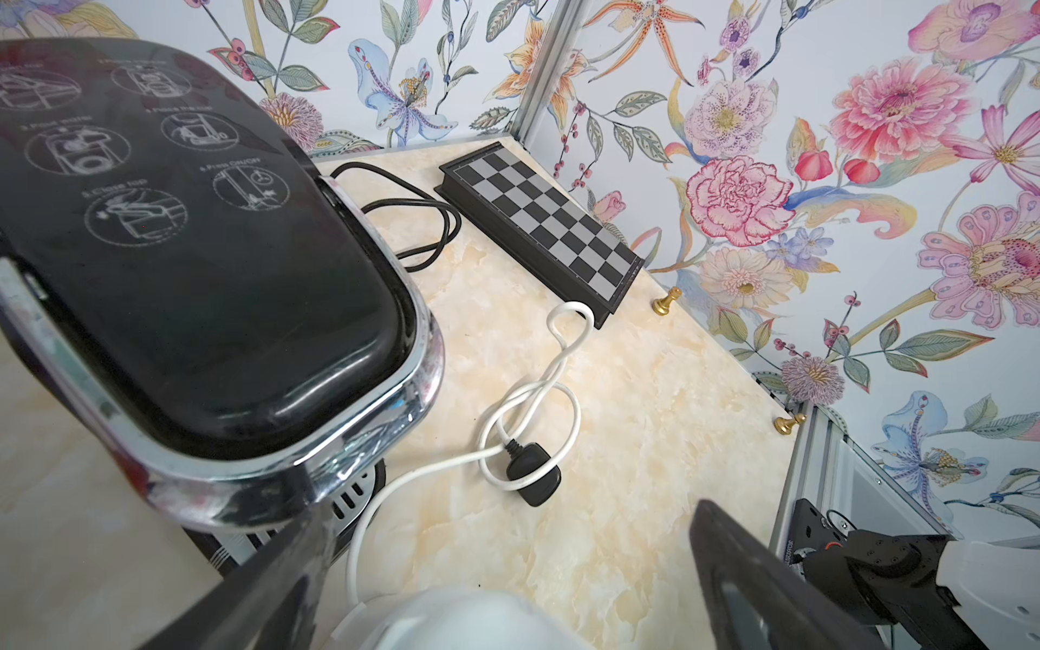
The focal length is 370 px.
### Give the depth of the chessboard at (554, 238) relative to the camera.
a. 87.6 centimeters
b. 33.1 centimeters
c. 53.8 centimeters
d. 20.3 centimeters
c

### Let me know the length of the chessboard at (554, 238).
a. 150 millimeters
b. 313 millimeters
b

